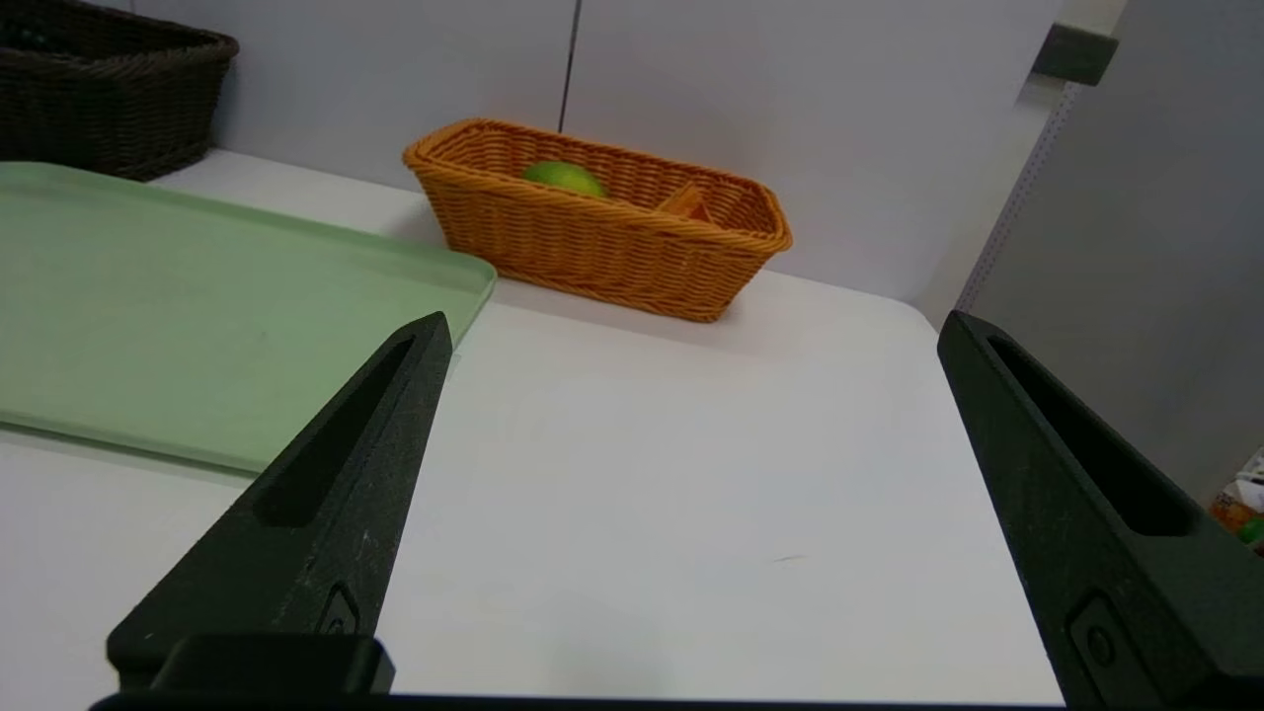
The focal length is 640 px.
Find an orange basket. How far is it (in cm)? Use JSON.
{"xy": [598, 248], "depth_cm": 47.9}
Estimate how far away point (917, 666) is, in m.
0.27
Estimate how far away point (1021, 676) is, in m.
0.28
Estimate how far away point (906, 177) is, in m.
0.62
